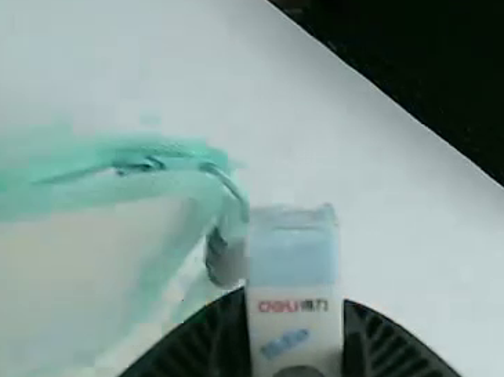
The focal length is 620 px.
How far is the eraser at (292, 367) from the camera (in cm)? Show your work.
True size ≈ 1.8 cm
Endpoints: (252, 370), (341, 365)
Size in pixels = sqrt((341 - 252)^2 + (370 - 365)^2) = 89 px
Depth = focal length * true size / size in pixels = 620 * 1.8 / 89 = 12.5 cm
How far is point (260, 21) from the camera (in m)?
0.523
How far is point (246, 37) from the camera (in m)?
0.508
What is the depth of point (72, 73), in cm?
43.3
